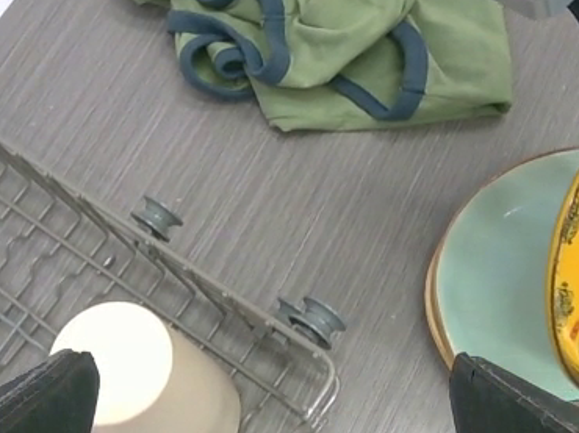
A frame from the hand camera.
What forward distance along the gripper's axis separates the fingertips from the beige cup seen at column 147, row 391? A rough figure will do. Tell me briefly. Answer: Around 0.06 m to go.
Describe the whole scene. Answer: A metal dish rack with small grey wheels sits at the lower left, with a cream-coloured cylindrical object in it. A crumpled green garment with dark blue-grey edging lies at the top, and a pale green plate with a brown rim is on the right with a yellow patterned object on it. Everything rests on a grey wood-grain surface, and dark gripper tips show at the bottom edge.
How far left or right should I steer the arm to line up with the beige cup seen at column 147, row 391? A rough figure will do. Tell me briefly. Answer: Just about 0.06 m to the left.
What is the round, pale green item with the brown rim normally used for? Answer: Serving or holding food
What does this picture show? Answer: It shows a grey wood-grain surface with a wire rack holding a cream cup-like object, a green cloth item with dark trim, and a pale green plate with a yellow object on it.
